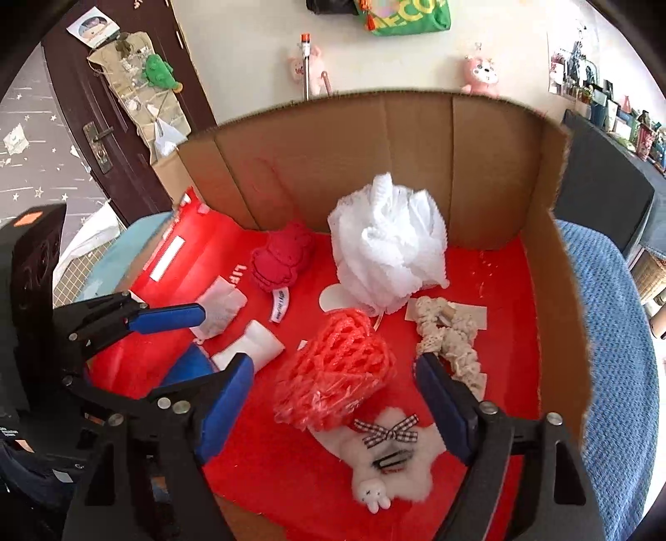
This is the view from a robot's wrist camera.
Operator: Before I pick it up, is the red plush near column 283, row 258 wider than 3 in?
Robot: nope
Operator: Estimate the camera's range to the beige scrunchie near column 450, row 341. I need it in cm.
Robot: 14.4 cm
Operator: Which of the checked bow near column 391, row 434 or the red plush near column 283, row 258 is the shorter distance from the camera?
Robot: the checked bow
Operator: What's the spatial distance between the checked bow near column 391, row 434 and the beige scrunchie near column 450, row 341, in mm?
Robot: 66 mm
